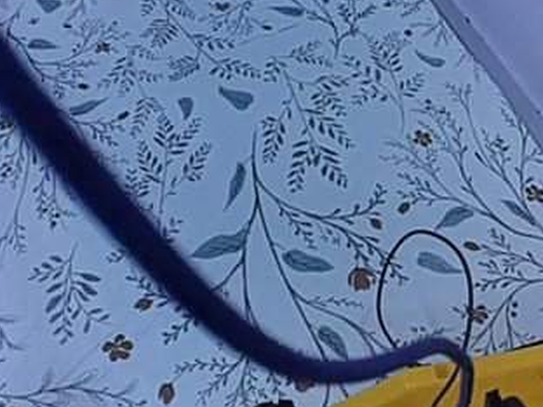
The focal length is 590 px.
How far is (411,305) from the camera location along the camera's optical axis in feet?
1.138

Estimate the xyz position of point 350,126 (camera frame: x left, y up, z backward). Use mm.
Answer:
(-58, 57, -431)

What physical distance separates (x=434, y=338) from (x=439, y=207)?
10.7cm

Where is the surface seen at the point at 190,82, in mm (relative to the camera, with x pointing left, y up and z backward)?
(65, 93, -457)

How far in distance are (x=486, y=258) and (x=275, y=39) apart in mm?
254

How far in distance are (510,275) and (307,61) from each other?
23.4 cm

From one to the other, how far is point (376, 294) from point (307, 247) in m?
0.053

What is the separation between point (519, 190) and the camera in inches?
15.59

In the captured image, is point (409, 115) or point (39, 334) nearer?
point (39, 334)

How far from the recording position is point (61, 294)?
35.0 centimetres

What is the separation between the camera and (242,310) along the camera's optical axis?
34.7 centimetres

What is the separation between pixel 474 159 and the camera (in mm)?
413

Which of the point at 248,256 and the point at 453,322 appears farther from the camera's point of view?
the point at 248,256

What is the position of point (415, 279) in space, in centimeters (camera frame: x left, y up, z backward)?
(-8.7, -4.8, -35.8)

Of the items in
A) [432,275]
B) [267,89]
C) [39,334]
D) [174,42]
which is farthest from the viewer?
[174,42]

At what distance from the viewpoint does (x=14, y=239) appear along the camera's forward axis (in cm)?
37.2

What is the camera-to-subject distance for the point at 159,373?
1.062 feet

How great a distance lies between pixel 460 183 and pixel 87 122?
276 millimetres

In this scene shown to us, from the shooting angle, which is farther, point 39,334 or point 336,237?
point 336,237

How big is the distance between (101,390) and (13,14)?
1.206ft

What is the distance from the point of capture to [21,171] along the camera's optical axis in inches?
15.89

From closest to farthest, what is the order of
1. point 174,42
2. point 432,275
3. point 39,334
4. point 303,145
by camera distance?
point 39,334
point 432,275
point 303,145
point 174,42

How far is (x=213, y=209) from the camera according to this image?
389 mm
